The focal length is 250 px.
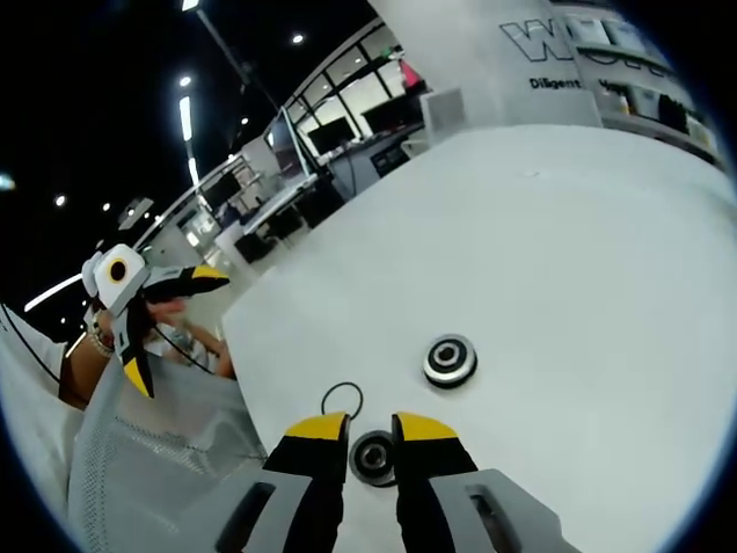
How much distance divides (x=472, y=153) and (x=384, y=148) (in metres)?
1.54

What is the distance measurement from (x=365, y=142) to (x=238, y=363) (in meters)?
2.41

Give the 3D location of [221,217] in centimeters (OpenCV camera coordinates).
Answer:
(-226.5, -95.1, 323.9)

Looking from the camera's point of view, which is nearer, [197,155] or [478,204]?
[478,204]

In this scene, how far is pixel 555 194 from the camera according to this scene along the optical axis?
11.24 inches

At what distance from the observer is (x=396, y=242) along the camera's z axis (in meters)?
0.38

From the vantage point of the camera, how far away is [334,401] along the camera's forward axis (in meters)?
0.20

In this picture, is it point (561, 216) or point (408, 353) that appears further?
point (561, 216)

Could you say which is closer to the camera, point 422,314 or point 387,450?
point 387,450

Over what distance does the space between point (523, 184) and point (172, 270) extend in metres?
0.55

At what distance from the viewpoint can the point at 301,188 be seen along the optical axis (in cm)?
64.0

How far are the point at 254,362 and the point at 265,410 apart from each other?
0.10 meters

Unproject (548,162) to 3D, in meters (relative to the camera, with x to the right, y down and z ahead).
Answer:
(0.376, -0.248, 0.371)

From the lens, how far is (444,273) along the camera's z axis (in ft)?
0.90

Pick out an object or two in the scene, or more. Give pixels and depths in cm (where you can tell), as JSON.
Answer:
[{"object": "ring", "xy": [341, 399]}, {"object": "wheel", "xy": [373, 456], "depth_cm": 13.3}]

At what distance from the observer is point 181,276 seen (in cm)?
22.7

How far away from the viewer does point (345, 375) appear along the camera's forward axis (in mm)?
225

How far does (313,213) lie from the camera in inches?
108.28
